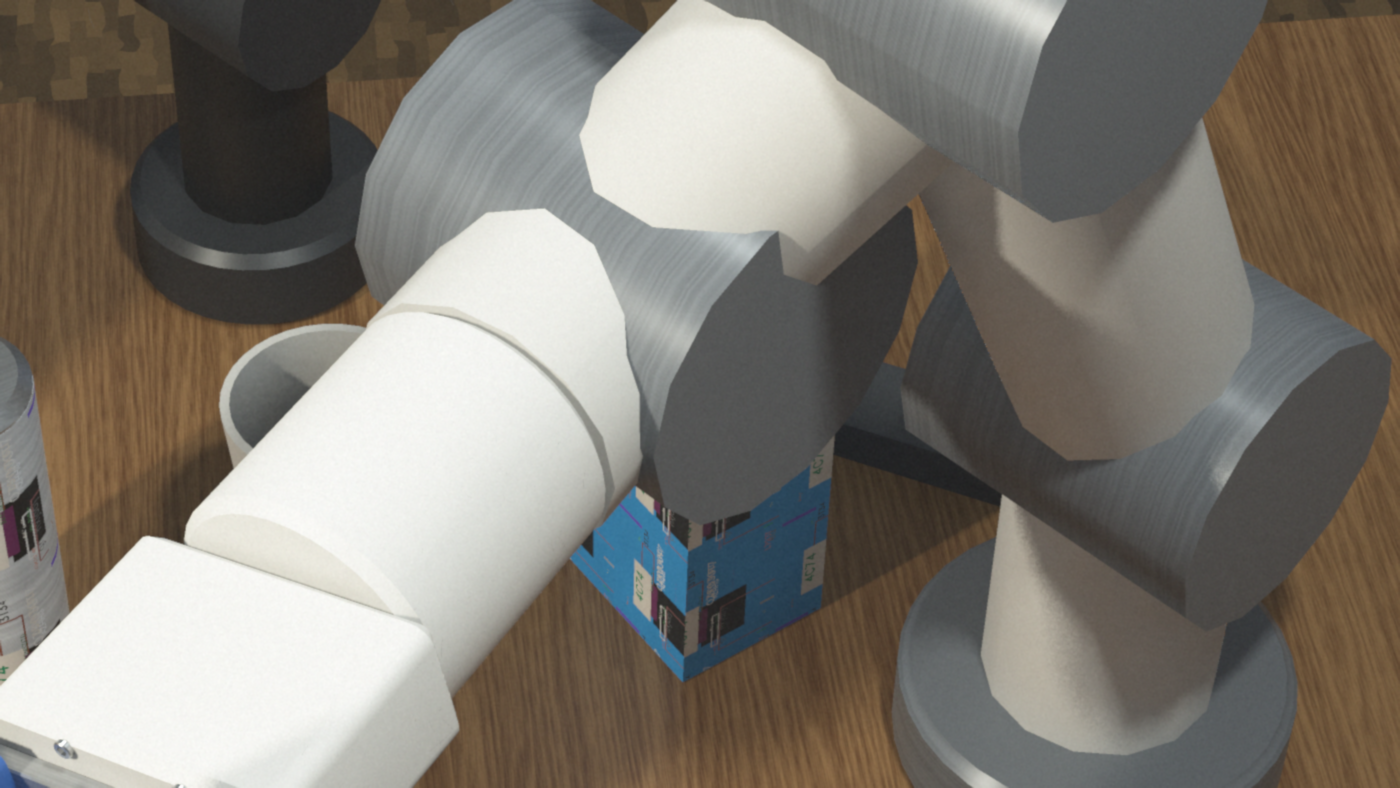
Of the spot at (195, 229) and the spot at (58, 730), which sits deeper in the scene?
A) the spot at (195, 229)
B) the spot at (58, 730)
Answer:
A) the spot at (195, 229)
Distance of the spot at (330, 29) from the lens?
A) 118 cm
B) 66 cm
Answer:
A) 118 cm
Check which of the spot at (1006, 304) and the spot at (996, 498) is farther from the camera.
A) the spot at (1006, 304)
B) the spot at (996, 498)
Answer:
B) the spot at (996, 498)
